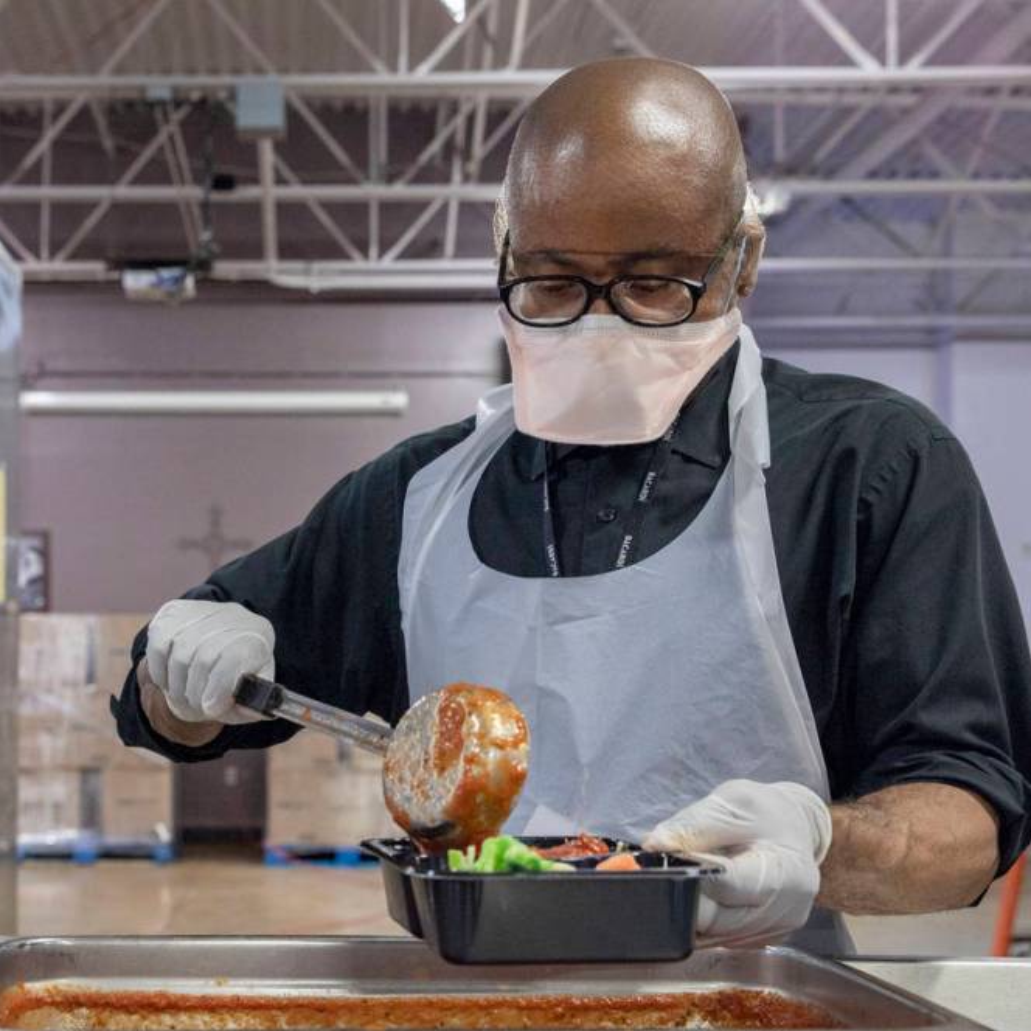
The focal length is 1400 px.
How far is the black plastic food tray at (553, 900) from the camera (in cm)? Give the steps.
Opposite edges: (385, 898), (696, 916)
Physical size ≈ 23.8 cm
Size in pixels = √((696 - 385)² + (916 - 898)²) = 312 px
Depth = focal length × physical size / size in pixels = 1400 × 23.8 / 312 = 106.8 cm
